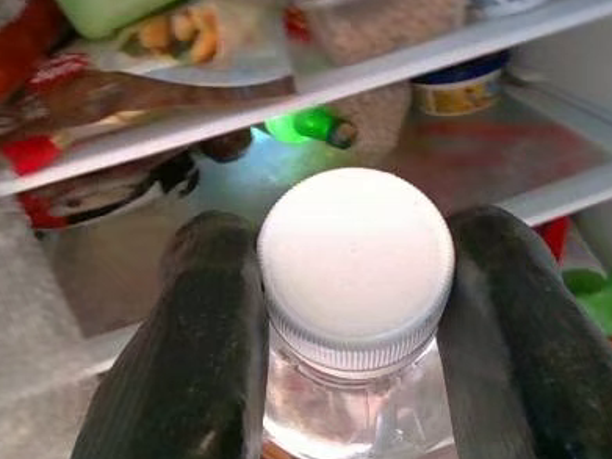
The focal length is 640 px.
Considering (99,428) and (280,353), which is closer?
(99,428)

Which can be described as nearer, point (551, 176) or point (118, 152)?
point (118, 152)

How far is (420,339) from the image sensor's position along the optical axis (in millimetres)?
88

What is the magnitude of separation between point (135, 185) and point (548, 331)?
62.8cm

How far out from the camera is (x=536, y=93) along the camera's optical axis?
26.41 inches

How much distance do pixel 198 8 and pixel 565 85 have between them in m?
0.391

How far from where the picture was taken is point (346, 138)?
0.651 metres

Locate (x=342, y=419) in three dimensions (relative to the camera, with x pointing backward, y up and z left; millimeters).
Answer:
(-109, -32, -6)

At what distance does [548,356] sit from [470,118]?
0.653 metres

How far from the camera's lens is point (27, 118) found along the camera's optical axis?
0.354 metres

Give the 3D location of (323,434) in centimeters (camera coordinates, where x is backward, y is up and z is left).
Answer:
(-11.2, -3.6, -0.3)

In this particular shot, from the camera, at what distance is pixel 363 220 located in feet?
0.303

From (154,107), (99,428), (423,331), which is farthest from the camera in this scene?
(154,107)

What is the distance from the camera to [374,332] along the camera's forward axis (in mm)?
85

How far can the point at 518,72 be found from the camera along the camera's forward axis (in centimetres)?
66.0

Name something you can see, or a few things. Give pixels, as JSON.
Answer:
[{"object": "small clear bottle", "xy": [354, 312]}]

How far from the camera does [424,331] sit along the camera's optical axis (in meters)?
0.088

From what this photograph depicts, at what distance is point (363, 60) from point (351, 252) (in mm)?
327
